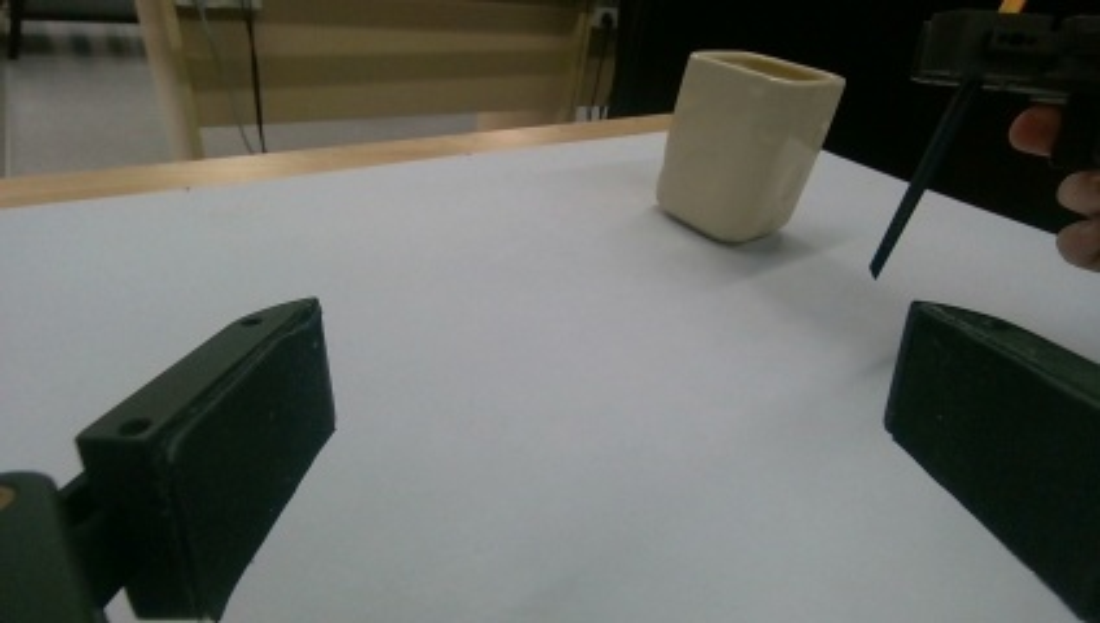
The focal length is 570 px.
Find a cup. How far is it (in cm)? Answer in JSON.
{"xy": [745, 144], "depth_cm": 34.3}
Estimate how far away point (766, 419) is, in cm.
24.5
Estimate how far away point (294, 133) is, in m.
1.507
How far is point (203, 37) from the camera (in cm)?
126.0
